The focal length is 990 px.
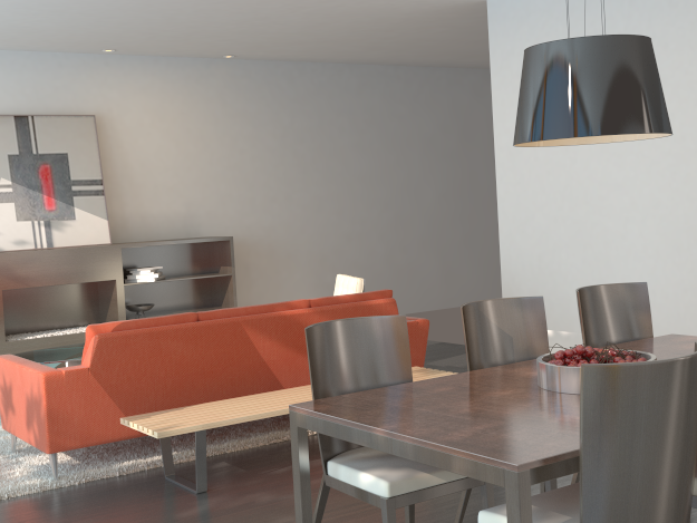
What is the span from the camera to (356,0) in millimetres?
8328

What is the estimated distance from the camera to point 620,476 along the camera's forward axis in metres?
2.62

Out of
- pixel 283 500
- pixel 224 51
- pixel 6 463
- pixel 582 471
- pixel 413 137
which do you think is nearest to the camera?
pixel 582 471

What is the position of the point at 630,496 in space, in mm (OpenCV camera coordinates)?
(745, 621, 2636)

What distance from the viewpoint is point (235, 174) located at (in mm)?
11181

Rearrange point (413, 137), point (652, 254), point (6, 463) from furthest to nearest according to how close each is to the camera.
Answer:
1. point (413, 137)
2. point (652, 254)
3. point (6, 463)

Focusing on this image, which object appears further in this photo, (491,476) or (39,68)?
(39,68)

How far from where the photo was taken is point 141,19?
8597 millimetres

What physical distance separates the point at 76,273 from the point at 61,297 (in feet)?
0.85

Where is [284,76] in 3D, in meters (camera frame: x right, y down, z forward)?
(-0.74, -2.17, 11.52)

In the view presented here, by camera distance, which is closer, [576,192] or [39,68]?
[576,192]

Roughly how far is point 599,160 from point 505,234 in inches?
48.8

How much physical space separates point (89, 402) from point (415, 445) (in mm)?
2863

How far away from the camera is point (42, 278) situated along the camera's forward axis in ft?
30.5

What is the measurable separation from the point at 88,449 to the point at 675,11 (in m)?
4.99

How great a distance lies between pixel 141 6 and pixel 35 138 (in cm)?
236

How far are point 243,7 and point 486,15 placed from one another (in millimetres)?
2431

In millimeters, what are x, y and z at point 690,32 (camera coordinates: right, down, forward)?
(2416, -1614, 6969)

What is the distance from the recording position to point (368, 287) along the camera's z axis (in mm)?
12243

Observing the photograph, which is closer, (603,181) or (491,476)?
(491,476)

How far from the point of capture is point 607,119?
3339 millimetres

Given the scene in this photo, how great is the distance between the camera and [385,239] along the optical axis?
1238cm

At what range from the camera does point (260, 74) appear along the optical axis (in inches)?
447
